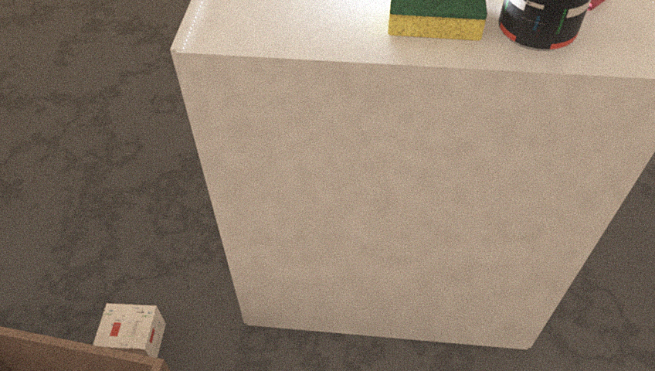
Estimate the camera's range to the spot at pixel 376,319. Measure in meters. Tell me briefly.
The camera is 0.925 m from the spot at pixel 376,319.
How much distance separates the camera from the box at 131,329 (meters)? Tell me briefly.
The camera is 0.913 m from the box at 131,329.
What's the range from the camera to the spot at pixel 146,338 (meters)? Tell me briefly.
Estimated at 0.903 m.
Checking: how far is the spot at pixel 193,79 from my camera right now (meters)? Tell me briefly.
Roughly 0.567 m.
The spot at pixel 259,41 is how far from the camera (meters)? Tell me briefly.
Approximately 0.553 m.
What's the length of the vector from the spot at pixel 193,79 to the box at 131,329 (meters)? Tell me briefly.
About 0.510 m.
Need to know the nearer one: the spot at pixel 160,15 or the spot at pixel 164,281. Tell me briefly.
The spot at pixel 164,281, by the look of it.
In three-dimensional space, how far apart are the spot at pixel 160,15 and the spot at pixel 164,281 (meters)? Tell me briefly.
~0.829 m
